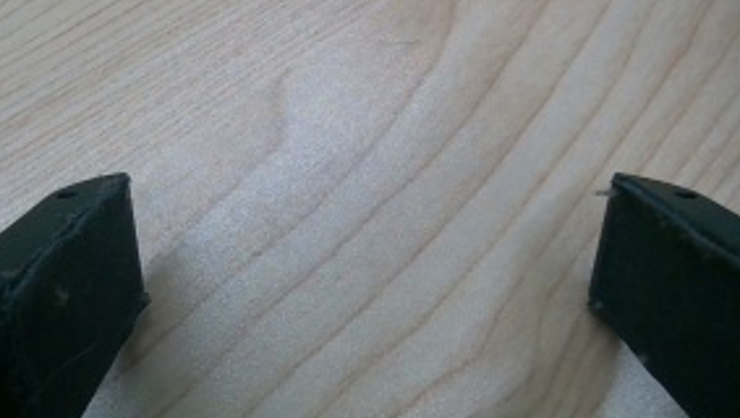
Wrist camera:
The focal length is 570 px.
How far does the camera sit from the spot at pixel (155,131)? 115 mm.
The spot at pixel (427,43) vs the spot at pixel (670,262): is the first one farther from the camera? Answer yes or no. Yes.
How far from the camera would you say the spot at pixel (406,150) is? 118 mm.
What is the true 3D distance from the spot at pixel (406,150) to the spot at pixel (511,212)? 24 mm.
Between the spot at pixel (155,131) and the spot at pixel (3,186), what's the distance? 31 mm.
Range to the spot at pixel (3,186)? 107 mm.
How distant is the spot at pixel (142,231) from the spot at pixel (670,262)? 88 mm.
